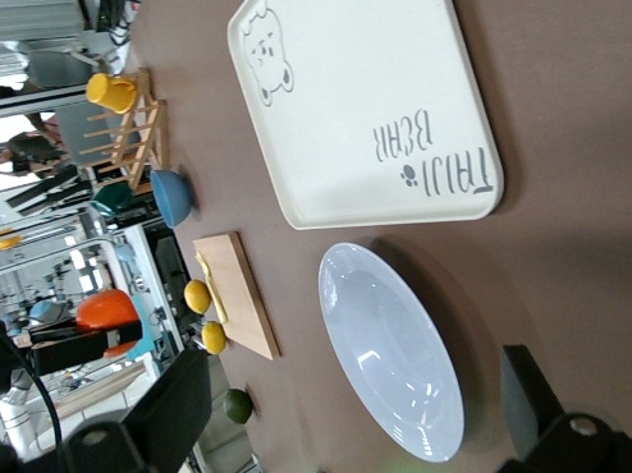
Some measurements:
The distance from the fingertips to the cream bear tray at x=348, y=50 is 31.2 centimetres.
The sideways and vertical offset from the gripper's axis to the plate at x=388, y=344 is 1.3 centimetres right and 15.4 centimetres down.
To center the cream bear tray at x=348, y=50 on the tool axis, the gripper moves 2.2 centimetres left and 13.4 centimetres up.
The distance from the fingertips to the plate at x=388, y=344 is 36.0 centimetres.
